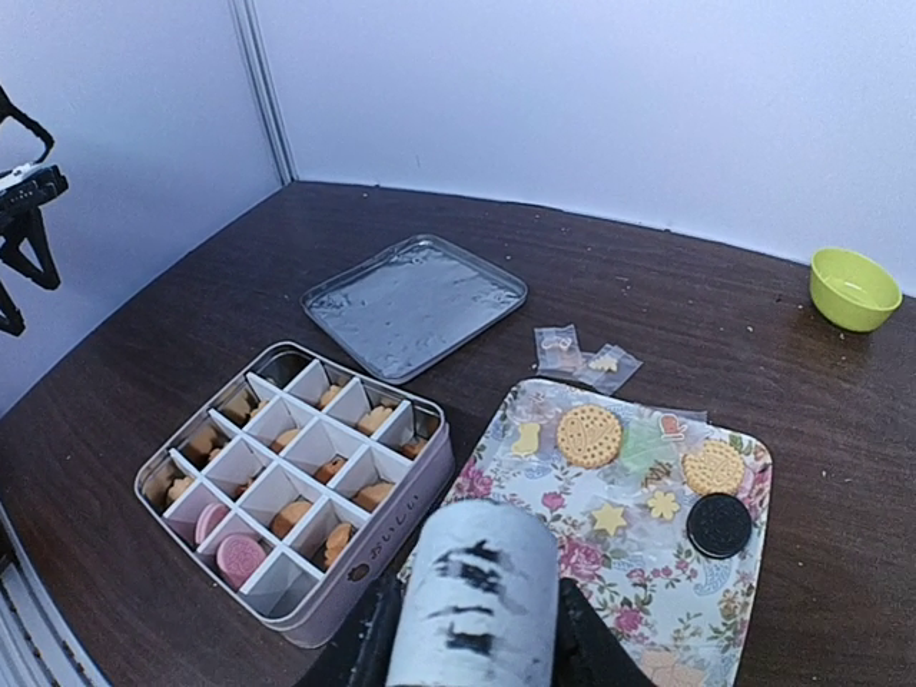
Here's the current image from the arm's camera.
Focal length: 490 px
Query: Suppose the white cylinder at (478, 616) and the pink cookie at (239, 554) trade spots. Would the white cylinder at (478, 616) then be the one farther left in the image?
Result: yes
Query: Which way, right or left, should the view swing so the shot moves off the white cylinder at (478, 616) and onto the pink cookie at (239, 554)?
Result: left
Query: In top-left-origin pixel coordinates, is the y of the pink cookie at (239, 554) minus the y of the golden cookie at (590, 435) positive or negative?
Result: positive
